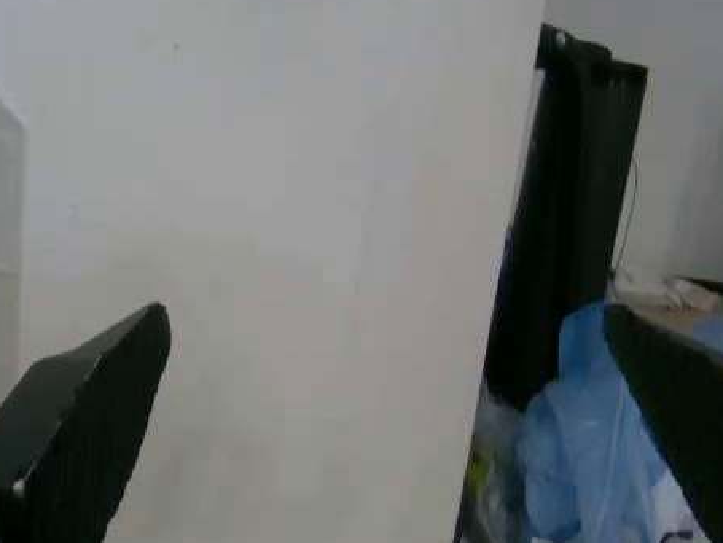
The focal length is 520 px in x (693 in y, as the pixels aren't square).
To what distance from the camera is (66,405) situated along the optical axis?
77 mm

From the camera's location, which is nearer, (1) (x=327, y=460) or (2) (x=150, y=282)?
(2) (x=150, y=282)

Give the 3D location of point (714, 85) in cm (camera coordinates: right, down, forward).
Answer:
(161.2, -63.7, 249.9)

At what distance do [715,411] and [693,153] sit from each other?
2923 mm

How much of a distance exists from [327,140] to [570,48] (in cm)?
69.2

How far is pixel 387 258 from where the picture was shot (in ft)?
1.37

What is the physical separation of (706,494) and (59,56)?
37.1 centimetres

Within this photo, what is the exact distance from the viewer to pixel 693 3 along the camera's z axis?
2385mm

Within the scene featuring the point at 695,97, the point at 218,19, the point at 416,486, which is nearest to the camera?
the point at 218,19

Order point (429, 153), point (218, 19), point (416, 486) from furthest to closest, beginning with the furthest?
point (416, 486), point (429, 153), point (218, 19)

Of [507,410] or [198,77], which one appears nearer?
[198,77]

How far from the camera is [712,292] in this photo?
2.82m

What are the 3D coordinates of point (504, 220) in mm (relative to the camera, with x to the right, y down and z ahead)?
(117, -31, 440)

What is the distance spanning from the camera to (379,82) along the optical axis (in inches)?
15.27

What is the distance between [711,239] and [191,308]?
2.97 meters

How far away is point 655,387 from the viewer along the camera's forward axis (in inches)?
4.10

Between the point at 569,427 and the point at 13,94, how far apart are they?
1.979 feet

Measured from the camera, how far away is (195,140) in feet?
1.18

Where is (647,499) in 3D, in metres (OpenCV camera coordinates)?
(0.297, 0.179, 0.546)

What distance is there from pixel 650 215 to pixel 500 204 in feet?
8.19

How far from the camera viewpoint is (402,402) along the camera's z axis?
0.45 metres

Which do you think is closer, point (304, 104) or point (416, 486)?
point (304, 104)

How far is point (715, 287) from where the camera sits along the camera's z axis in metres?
2.79
